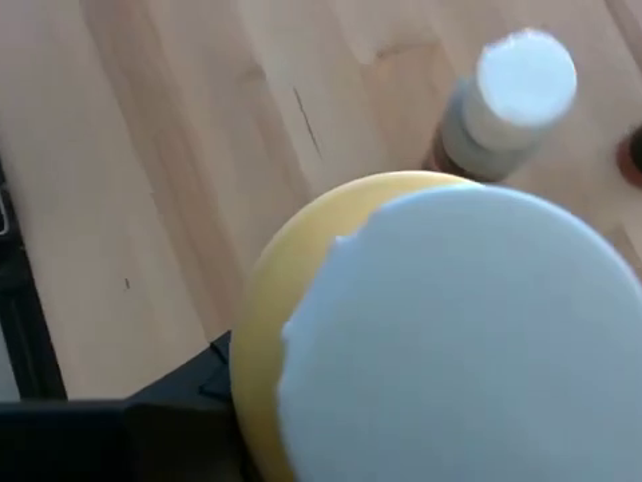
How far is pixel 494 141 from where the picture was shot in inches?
4.83

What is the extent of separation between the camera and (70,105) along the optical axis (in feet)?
0.76

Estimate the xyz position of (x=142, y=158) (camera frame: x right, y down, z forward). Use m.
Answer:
(-0.088, -0.041, 0.223)

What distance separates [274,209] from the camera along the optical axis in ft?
0.70

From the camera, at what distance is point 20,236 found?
8.79 inches

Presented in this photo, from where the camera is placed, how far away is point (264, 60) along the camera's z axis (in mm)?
224

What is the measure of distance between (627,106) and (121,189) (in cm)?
25.5

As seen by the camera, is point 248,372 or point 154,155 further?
point 154,155

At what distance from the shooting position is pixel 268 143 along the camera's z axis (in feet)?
0.71

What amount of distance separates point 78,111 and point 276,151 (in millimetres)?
105

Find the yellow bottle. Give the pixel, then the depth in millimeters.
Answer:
(371, 269), 53 millimeters

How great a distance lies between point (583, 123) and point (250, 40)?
173mm

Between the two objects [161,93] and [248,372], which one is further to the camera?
[161,93]

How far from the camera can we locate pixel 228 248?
213 millimetres

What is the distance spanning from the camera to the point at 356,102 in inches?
8.51

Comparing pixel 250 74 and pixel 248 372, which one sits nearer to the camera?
pixel 248 372

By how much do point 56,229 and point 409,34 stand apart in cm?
20.2

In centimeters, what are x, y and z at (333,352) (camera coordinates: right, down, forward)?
(0.2, 1.3, 5.2)
